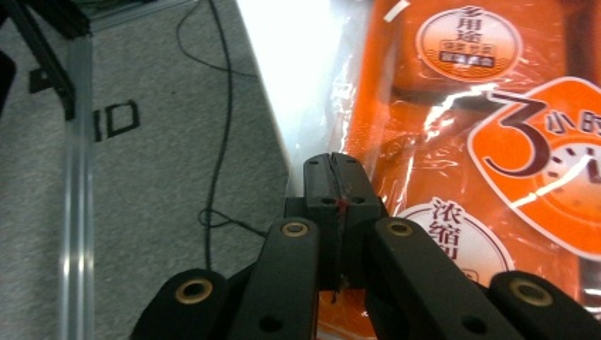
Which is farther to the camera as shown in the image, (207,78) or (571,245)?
(207,78)

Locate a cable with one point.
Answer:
(224,142)

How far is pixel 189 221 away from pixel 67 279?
13.59 inches

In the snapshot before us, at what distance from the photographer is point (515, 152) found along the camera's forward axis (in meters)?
0.106

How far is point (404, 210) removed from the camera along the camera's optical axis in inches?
3.70

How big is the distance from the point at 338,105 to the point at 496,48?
0.061 metres

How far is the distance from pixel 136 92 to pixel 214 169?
406 millimetres

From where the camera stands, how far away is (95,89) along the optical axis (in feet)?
3.329

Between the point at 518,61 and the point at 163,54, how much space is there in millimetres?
1124

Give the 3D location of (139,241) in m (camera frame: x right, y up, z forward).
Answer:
(-0.424, -0.187, 0.806)

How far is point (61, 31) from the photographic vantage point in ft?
3.463

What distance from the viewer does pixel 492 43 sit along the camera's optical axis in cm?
11.2

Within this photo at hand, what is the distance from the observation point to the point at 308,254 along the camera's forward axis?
0.208ft

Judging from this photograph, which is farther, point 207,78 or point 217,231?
point 207,78

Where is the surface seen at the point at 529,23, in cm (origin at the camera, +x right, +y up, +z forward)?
(8.5, 5.5, 11.3)

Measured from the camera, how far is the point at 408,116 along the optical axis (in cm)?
11.5

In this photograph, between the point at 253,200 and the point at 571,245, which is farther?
the point at 253,200

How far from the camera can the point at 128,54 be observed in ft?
3.453
